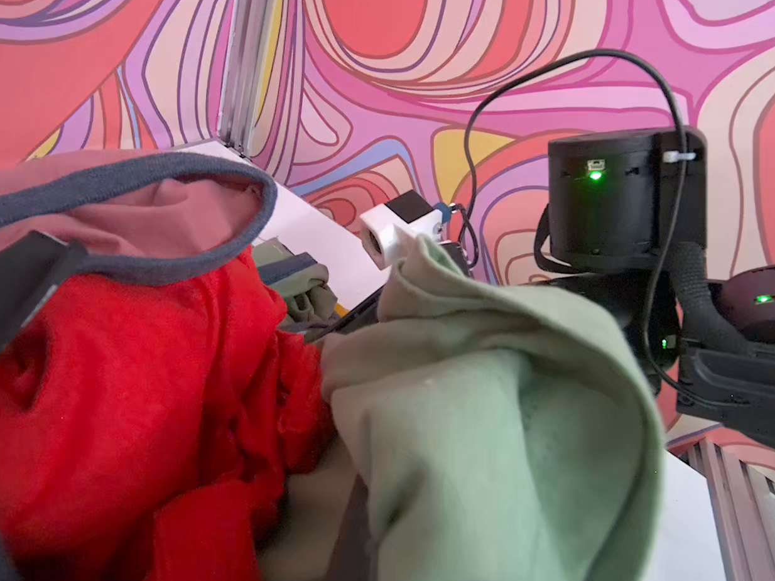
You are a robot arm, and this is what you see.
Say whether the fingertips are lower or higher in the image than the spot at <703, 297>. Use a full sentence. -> In the image, the fingertips appear lower than the spot at <703, 297>.
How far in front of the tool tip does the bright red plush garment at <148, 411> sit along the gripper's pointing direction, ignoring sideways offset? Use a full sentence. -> The bright red plush garment at <148, 411> lies ahead of the gripper tips, along the gripper axis, by 0.015 m.
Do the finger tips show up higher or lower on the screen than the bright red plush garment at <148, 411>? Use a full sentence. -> In the photo, the finger tips appear lower than the bright red plush garment at <148, 411>.
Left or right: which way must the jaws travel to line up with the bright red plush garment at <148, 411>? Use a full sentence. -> Compared with the jaws, the bright red plush garment at <148, 411> is off to the left.
